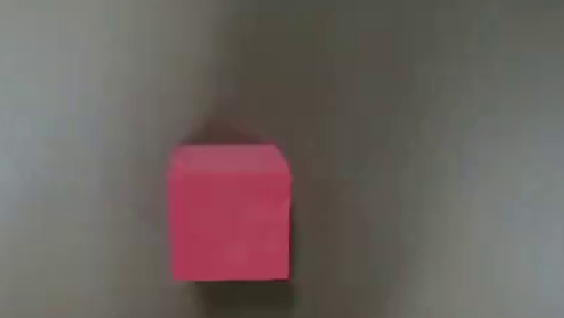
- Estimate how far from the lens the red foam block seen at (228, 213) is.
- The red foam block seen at (228, 213) sits about 25 centimeters away.
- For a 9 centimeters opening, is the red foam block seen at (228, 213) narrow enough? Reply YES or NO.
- YES
